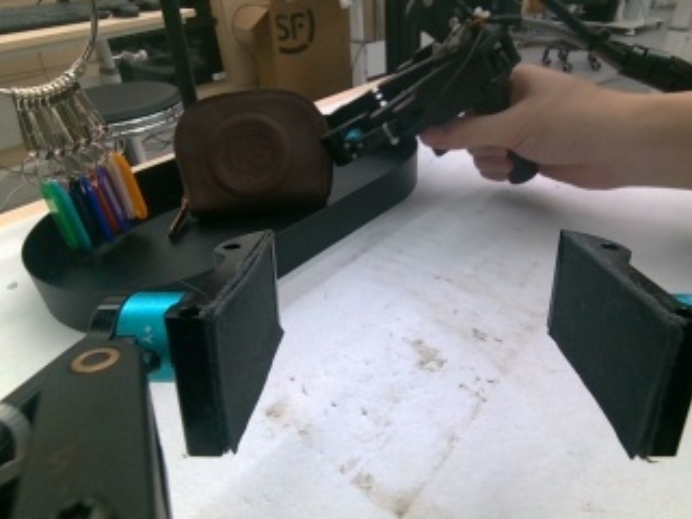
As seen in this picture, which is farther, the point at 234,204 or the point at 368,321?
the point at 234,204

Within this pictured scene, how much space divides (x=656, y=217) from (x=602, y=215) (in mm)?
36

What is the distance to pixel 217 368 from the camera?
78mm

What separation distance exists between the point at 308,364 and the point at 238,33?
265.1 cm

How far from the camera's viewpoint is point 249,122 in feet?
1.041

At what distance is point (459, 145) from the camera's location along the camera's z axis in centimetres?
30.8

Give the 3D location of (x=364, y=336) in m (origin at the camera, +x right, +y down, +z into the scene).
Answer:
(0.010, 0.040, 0.244)

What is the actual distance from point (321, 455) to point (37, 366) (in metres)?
0.157

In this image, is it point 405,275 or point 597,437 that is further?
point 405,275

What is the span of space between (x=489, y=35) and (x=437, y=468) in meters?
0.236

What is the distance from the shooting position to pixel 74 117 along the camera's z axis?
10.83 inches

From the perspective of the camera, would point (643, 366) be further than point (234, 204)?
No

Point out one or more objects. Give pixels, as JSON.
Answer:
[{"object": "big metal ring", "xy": [14, 50]}]

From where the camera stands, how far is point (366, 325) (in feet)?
0.822

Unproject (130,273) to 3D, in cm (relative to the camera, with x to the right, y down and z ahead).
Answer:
(-13.5, 0.9, 30.4)

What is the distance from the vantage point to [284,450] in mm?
193

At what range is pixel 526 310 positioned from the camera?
0.250 metres

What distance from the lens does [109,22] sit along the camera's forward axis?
133.5cm
